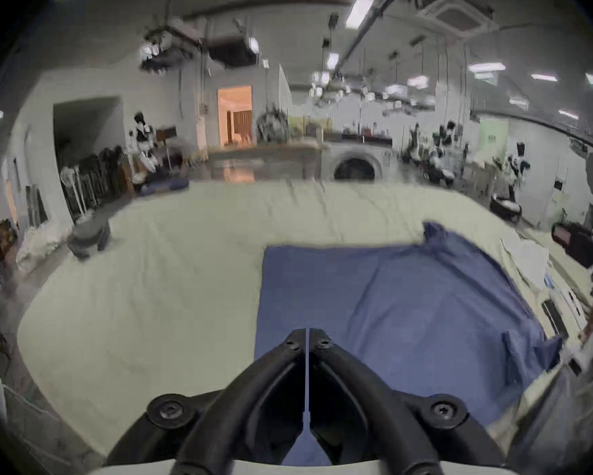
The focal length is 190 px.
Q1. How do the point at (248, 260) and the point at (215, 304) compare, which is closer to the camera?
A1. Of the point at (248, 260) and the point at (215, 304), the camera is closer to the point at (215, 304).

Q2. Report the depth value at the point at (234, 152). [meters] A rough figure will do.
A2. The depth at the point at (234, 152) is 1.23 meters.

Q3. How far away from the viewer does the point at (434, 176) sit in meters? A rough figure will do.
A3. The point at (434, 176) lies at roughly 3.41 meters from the camera.

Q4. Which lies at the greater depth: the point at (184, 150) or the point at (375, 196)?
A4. As for the point at (184, 150) and the point at (375, 196), the farther away is the point at (184, 150).

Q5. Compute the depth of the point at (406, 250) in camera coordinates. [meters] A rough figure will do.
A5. The point at (406, 250) lies at roughly 0.45 meters from the camera.

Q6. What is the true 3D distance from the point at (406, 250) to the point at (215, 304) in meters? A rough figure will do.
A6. Measured in 3D, the distance from the point at (406, 250) to the point at (215, 304) is 0.46 meters.

